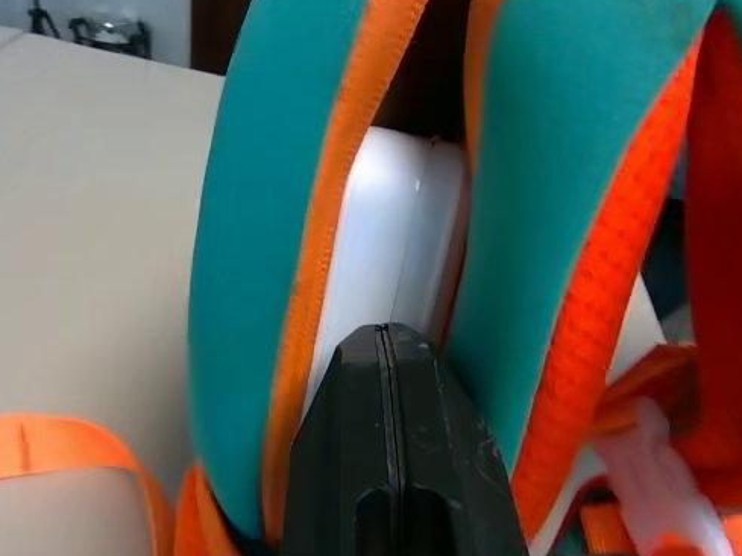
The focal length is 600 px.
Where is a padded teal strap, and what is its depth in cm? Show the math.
Location: (255, 266)
Edge pixels: (199, 223), (300, 243)
Size in the image = sqrt((300 - 199)**2 + (243 - 223)**2) = 103 px
True size ~ 2.1 cm
Depth = focal length * true size / size in the image = 600 * 2.1 / 103 = 12.2 cm
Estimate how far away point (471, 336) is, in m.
0.123
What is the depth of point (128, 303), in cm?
35.1
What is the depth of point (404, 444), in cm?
8.8
